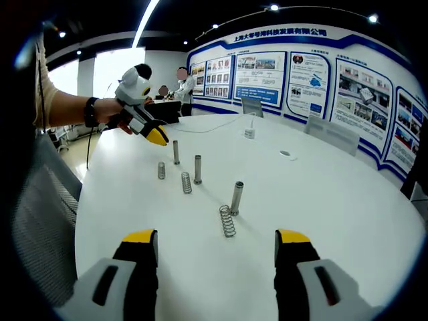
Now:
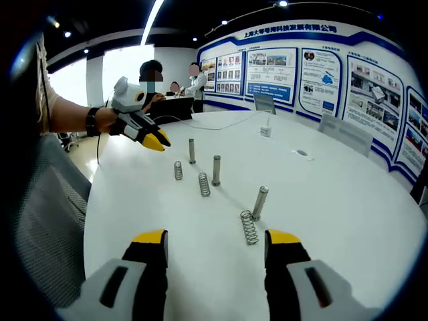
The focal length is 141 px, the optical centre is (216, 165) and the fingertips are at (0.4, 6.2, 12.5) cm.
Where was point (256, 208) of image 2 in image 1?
[234, 203]
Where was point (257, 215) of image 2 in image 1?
[235, 209]
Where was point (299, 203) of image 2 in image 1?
[279, 199]
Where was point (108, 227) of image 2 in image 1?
[98, 225]
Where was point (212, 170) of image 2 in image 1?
[193, 169]
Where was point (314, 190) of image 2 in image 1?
[295, 188]
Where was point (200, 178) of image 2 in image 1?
[183, 177]
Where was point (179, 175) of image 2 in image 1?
[162, 174]
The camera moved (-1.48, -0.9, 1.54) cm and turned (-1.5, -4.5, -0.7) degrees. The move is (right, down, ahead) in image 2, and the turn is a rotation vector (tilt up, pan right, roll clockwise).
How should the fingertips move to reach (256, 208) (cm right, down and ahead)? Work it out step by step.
Match in image 1: (234, 203)
Lens distortion: too large to triangulate
Depth: about 18.2 cm
Right of the camera: about 5.5 cm
Down from the camera: about 5.9 cm
Offset = (right, down, depth) - fingertips = (5.5, 5.9, 18.2) - (0.4, 6.2, 12.5) = (5.1, -0.3, 5.7) cm
Would closing now pinch that exact spot? no
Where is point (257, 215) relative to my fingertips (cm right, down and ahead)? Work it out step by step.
Match in image 1: (235, 209)
Lens distortion: too large to triangulate
Depth: about 18.6 cm
Right of the camera: about 5.8 cm
Down from the camera: about 7.0 cm
Offset = (right, down, depth) - fingertips = (5.8, 7.0, 18.6) - (0.4, 6.2, 12.5) = (5.4, 0.8, 6.1) cm
Would closing now pinch that exact spot? no
